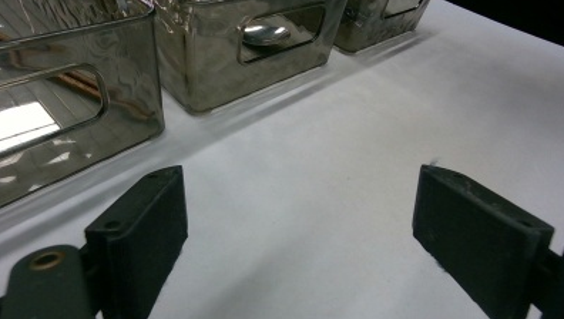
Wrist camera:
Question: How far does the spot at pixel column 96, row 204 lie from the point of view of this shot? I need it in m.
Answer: The camera is 0.155 m from the spot at pixel column 96, row 204.

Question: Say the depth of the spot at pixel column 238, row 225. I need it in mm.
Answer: Looks like 161 mm.

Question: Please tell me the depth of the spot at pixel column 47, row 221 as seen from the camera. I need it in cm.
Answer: About 14.4 cm.

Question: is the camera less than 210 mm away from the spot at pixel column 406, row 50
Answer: nope

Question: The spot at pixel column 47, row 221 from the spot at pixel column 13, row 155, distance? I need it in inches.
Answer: approx 1.3 in

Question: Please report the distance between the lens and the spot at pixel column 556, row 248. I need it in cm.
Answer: 18.7 cm or so.

